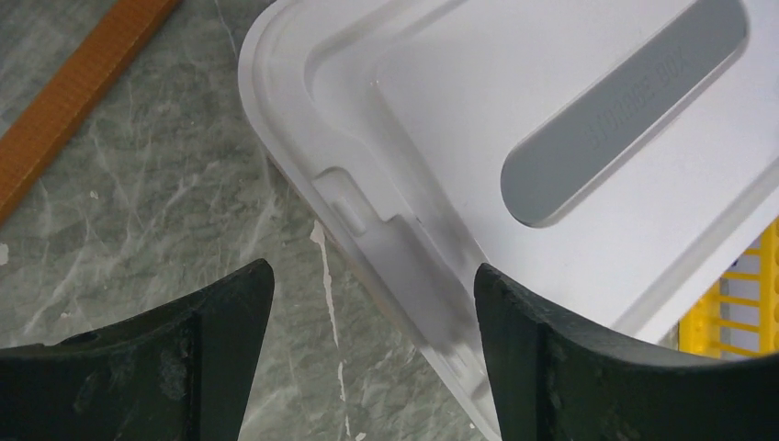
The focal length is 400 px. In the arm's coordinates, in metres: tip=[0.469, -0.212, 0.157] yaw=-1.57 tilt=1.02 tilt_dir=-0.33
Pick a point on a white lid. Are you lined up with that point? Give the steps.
White lid: pixel (399, 89)
Going straight down, the gripper lands at: (372, 269)
Error right in the image ≈ 0.010 m
Error up in the image ≈ 0.071 m
Image right, in the arm's axes = (cos(yaw), sin(yaw)) = (cos(-1.57), sin(-1.57)) = (0.001, -1.000)
Image up, in the arm's axes = (-sin(yaw), cos(yaw)) = (1.000, 0.001)
Move = error right · image right + error up · image up = 0.010 · (0.001, -1.000) + 0.071 · (1.000, 0.001) = (0.071, -0.010) m
Target = tip + move = (0.469, -0.212) + (0.071, -0.010) = (0.540, -0.222) m
Length of the move = √(0.071² + (-0.010)²) = 0.072 m
Lined up (within 0.02 m)? 0.072 ≥ 0.02, so no
